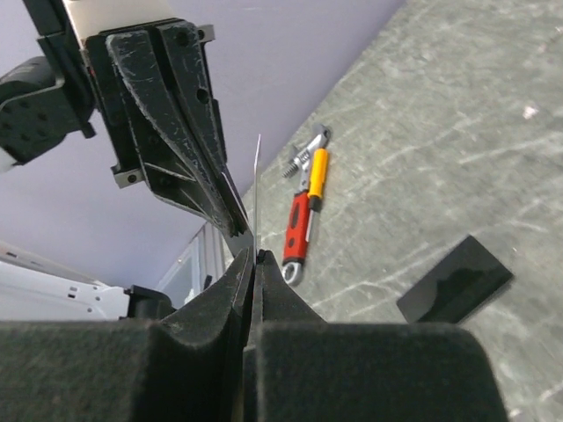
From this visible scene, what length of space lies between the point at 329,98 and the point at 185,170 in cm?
44.3

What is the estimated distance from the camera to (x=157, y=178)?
0.246m

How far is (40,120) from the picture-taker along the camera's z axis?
0.283 metres

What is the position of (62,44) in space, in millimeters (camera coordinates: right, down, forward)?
(-156, -118, 264)

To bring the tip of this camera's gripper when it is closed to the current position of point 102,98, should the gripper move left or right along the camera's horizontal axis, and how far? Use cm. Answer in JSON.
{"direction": "left", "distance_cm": 9.3}

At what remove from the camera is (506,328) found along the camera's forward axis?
27.6 centimetres

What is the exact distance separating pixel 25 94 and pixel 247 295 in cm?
27.4

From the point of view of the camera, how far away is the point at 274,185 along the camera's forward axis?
642 mm

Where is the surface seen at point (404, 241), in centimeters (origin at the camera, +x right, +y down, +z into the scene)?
(12.1, 3.0, 38.1)

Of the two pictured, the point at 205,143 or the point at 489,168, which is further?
the point at 489,168

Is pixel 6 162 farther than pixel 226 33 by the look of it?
No

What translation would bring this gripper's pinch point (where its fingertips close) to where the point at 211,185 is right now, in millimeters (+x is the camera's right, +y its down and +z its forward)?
(-29, -32, 60)

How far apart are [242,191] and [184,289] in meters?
0.220

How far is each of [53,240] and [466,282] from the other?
725mm

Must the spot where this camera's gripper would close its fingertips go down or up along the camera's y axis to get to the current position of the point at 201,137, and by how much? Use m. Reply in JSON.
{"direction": "up", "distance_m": 0.059}

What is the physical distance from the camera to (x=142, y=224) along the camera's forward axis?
0.754 metres

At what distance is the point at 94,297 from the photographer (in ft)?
1.489

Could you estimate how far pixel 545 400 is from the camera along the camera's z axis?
0.789 ft

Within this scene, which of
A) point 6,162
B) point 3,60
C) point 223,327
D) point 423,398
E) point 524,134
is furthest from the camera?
point 3,60

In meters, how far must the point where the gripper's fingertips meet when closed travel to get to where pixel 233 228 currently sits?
0.061

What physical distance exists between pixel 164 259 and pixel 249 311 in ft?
2.547

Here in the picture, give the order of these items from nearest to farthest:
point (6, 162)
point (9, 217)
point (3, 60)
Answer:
point (6, 162) < point (3, 60) < point (9, 217)

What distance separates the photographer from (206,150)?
21.4cm

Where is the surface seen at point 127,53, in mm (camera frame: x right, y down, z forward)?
(-83, -84, 200)

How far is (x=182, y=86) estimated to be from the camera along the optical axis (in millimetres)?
213

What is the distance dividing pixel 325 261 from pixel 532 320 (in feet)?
0.745

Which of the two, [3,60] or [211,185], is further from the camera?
[3,60]
